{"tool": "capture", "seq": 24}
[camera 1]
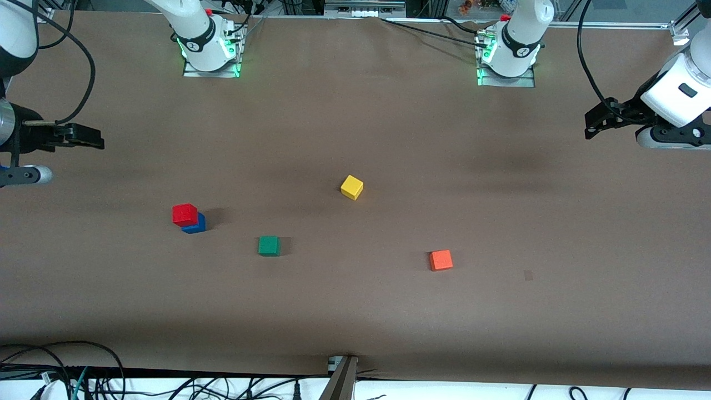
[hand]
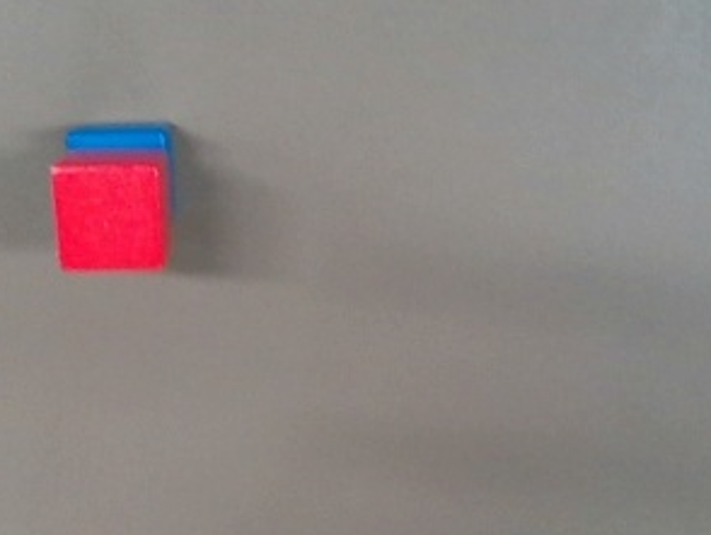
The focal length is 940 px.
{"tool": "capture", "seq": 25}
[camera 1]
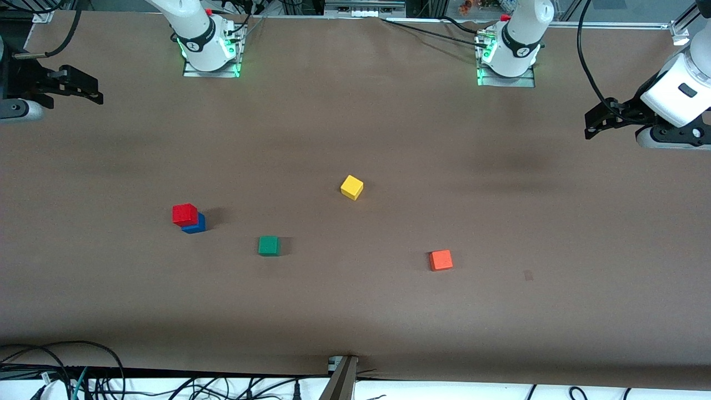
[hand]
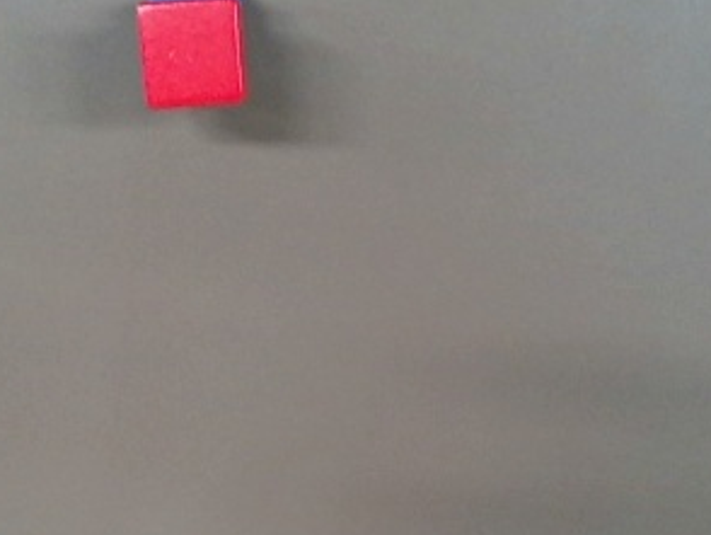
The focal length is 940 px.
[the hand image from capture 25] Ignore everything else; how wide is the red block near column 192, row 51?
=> Close to 50 mm.
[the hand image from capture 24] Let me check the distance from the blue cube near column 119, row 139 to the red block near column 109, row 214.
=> Just about 57 mm.
